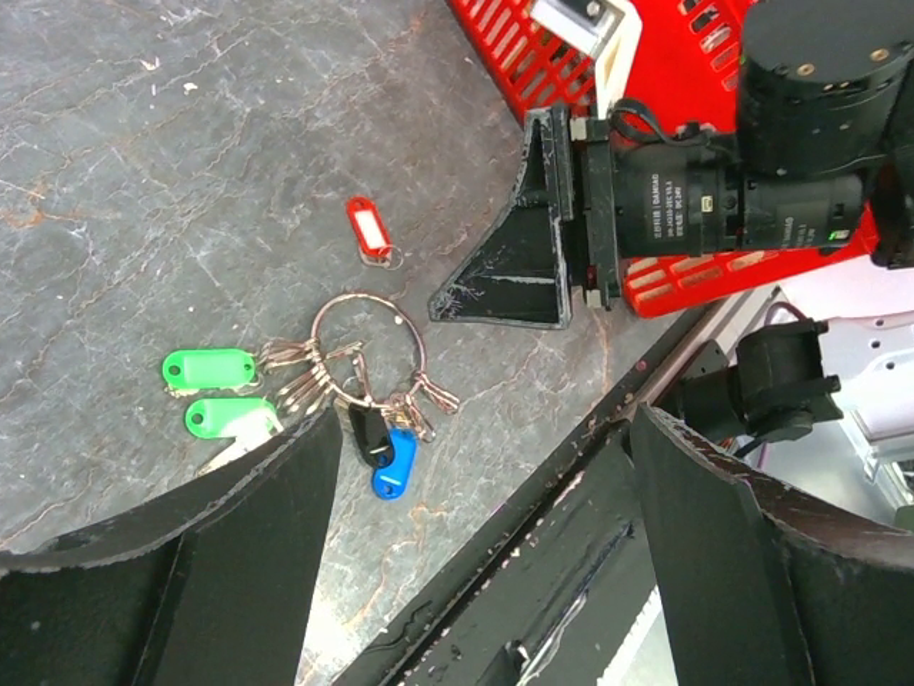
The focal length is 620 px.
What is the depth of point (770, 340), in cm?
49.0
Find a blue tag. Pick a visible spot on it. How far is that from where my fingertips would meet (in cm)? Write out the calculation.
Where the fingertips would meet: pixel (486, 422), depth ≈ 14.9 cm
Blue tag: pixel (389, 479), depth ≈ 38.7 cm
Forward = object depth - fingertip depth = 38.7 - 14.9 = 23.8 cm
Right of the fingertips ≈ -6.4 cm
Down from the fingertips ≈ 6.6 cm
Straight-line distance = √(forward² + right² + down²) = √(23.8² + (-6.4)² + 6.6²) = 25.5 cm
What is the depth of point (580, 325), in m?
0.548
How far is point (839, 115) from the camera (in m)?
0.215
